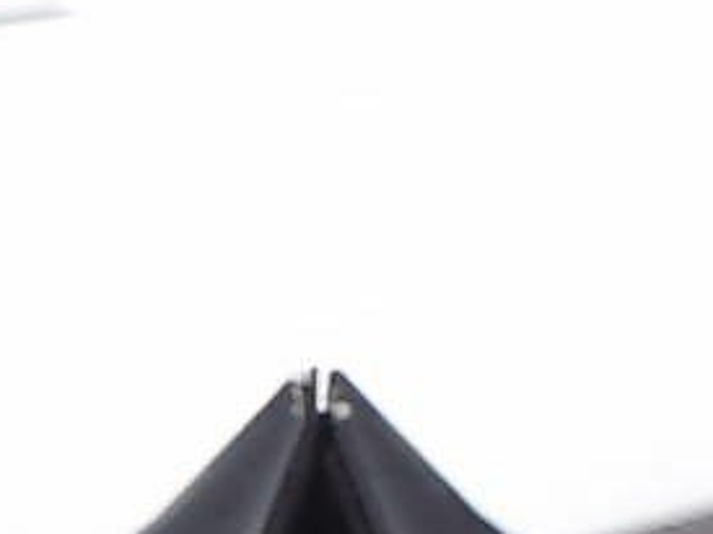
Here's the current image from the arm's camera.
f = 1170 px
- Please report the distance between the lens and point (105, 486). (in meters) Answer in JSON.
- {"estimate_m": 0.850}
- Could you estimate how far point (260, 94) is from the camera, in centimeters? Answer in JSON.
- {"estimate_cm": 82.0}
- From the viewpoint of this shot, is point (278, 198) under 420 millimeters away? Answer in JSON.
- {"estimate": false}
